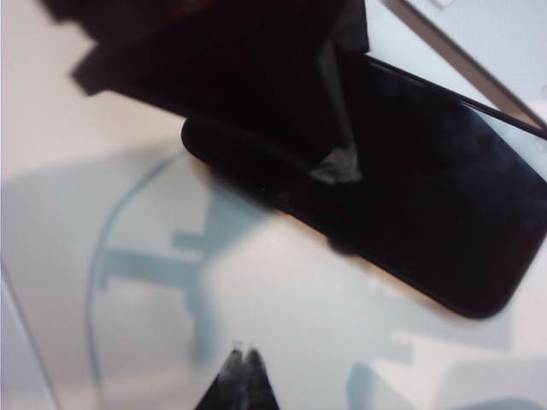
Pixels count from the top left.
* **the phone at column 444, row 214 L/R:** Right.
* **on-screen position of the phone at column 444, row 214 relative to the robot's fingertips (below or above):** Above.
